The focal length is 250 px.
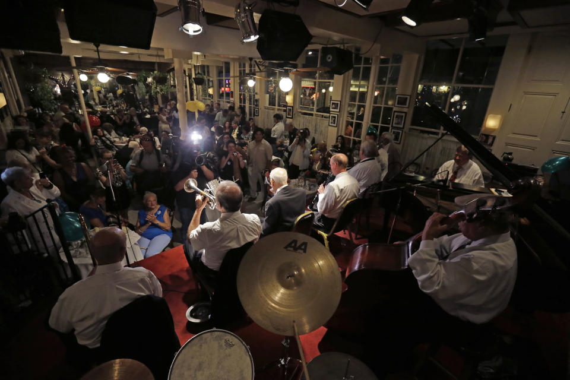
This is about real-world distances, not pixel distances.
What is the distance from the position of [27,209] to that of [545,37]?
898 centimetres

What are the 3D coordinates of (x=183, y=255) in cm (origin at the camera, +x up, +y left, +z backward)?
(-92, 142, -356)

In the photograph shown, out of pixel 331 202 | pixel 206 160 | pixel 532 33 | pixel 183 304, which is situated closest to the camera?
pixel 183 304

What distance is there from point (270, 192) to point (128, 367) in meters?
2.79

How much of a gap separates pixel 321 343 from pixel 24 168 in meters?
3.69

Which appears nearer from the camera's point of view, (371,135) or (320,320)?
(320,320)

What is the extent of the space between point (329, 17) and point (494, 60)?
434 centimetres

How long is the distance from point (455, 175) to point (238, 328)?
4.01 metres

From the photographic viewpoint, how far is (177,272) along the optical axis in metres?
3.23

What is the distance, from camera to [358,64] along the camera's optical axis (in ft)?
27.2

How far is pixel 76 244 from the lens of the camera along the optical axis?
2838mm

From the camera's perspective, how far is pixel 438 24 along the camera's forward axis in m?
5.44

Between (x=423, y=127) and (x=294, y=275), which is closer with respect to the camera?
(x=294, y=275)

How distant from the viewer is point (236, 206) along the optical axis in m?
2.31

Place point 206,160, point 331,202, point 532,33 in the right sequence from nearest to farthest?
point 331,202, point 206,160, point 532,33

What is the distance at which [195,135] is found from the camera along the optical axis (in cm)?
561

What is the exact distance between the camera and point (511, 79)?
18.1ft

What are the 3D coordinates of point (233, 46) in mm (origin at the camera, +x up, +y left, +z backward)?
(3790, 1357, -6727)

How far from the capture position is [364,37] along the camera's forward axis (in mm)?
5273

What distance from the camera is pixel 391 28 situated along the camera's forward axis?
5.79 meters

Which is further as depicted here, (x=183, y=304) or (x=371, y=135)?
(x=371, y=135)

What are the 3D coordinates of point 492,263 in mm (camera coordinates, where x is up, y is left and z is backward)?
(-450, -1263, -1549)

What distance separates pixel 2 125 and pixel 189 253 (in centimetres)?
683
